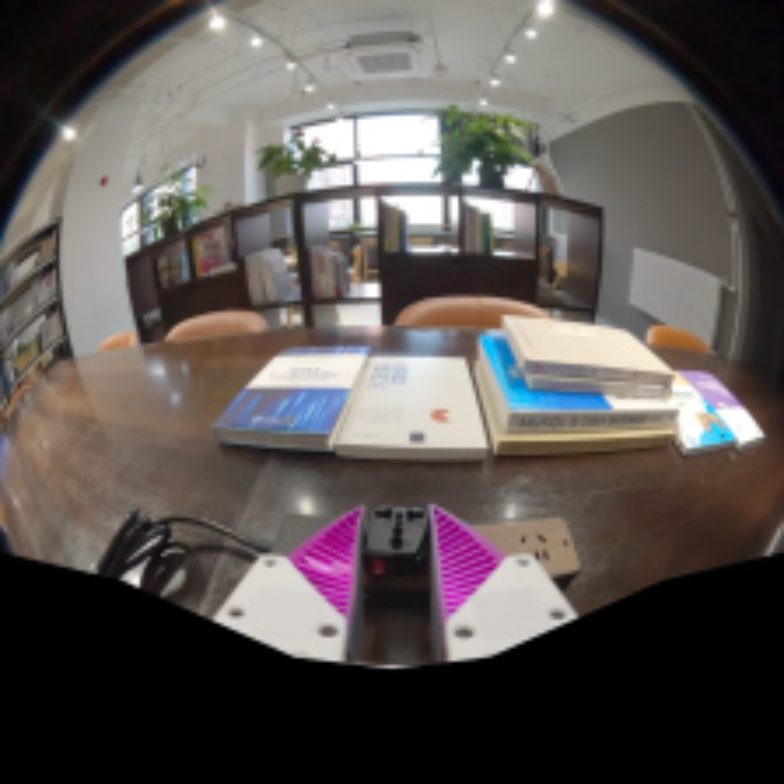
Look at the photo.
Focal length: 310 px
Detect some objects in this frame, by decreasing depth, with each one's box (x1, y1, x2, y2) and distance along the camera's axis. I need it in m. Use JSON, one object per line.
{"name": "green potted plant", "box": [256, 130, 336, 196], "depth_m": 1.354}
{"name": "green potted plant", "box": [150, 172, 210, 238], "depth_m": 1.329}
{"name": "dark wooden bookshelf", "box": [126, 182, 602, 343], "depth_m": 1.310}
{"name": "brown leather chair", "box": [164, 312, 270, 343], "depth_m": 0.784}
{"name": "brown leather chair", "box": [396, 298, 550, 329], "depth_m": 0.712}
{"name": "blue book", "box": [214, 346, 371, 452], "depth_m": 0.369}
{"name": "white book", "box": [336, 357, 490, 462], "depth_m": 0.362}
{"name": "white book", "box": [504, 315, 672, 385], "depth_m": 0.335}
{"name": "blue book", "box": [480, 332, 679, 430], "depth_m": 0.289}
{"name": "beige book", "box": [472, 364, 672, 455], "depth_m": 0.289}

